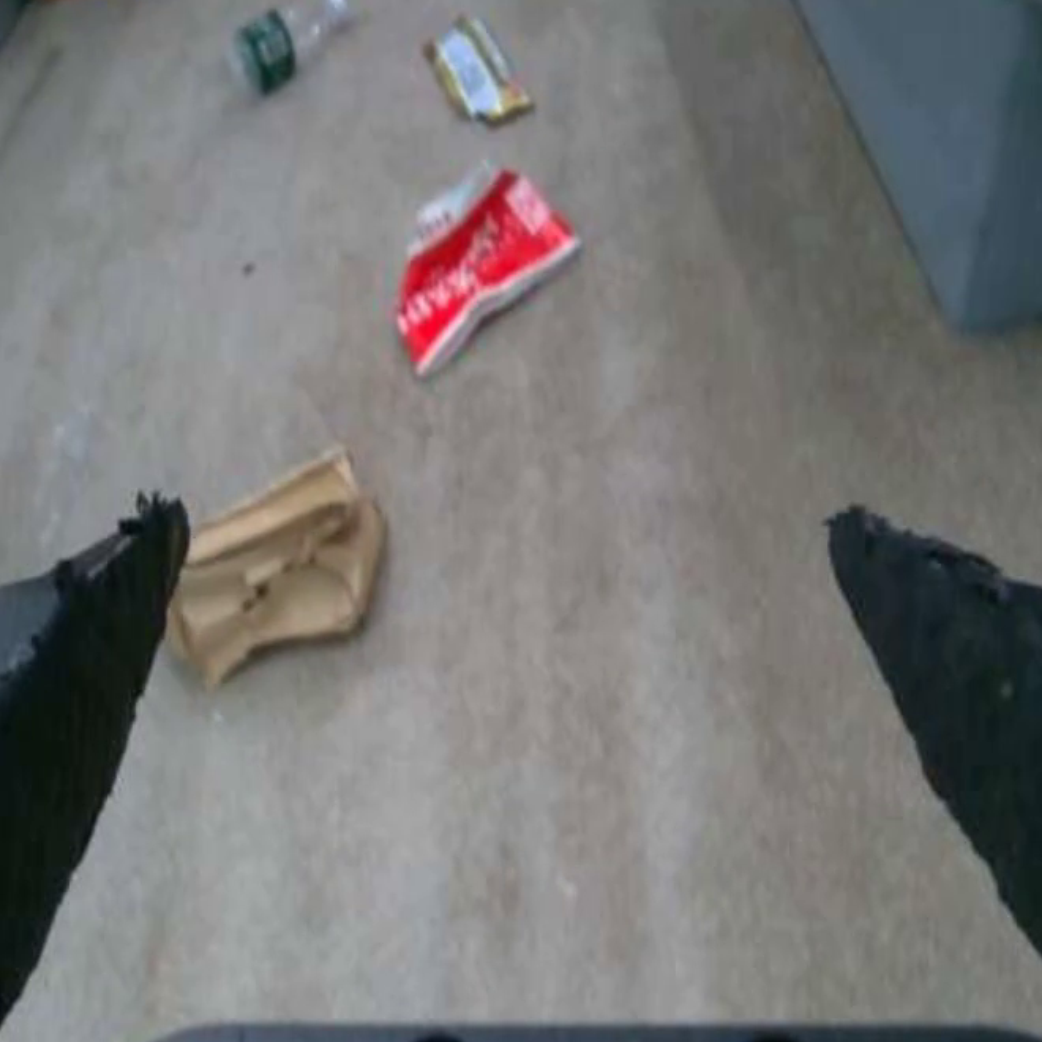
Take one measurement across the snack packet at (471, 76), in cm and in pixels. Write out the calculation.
Real size ≈ 7.1 cm
Endpoints: (447, 92), (505, 57)
Apparent size = √((505 - 447)² + (92 - 57)²) = 68 px
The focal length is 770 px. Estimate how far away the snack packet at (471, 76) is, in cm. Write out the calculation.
Distance from the camera = focal length · real size / apparent size = 770 · 7.1 / 68 = 80.4 cm
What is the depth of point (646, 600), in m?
0.473
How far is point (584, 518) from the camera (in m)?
0.518
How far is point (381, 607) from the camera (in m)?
0.529
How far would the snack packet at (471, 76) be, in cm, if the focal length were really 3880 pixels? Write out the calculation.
Distance from the camera = focal length · real size / apparent size = 3880 · 7.1 / 68 = 405.1 cm
